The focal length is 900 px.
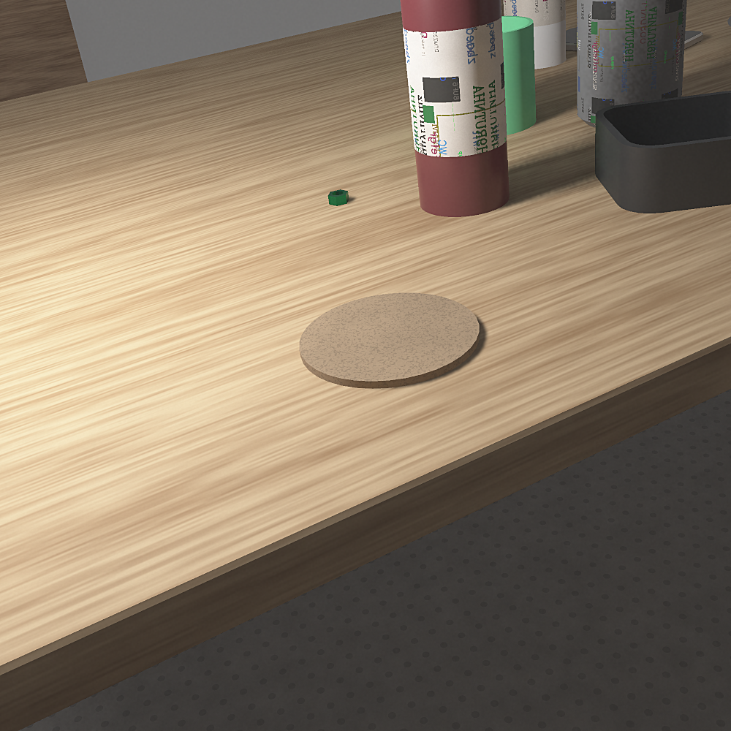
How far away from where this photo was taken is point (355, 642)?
1527mm

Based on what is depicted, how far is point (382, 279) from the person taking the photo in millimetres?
515

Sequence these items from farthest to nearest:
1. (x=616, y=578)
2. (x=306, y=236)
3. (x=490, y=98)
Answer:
(x=616, y=578), (x=306, y=236), (x=490, y=98)

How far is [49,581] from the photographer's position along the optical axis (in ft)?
1.07

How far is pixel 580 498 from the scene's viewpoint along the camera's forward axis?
5.825 ft

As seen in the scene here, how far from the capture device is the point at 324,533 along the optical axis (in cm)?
33.9

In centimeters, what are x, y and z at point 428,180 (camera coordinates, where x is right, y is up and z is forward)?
(4.0, 11.9, 58.1)

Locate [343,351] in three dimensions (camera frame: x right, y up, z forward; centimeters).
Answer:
(-1.0, 0.7, 43.9)

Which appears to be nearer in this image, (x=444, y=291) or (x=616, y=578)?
(x=444, y=291)

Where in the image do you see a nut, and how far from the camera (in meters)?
(338,197), 0.624 meters

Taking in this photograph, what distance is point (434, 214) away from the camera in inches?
23.23

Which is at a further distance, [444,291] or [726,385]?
[444,291]

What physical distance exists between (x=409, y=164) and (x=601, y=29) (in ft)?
0.55

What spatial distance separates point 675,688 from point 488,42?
1.15m

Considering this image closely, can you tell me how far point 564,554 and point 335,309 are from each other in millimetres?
1283

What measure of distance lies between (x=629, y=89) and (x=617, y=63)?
21mm

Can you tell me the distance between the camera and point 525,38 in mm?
693

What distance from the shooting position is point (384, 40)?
111.0cm
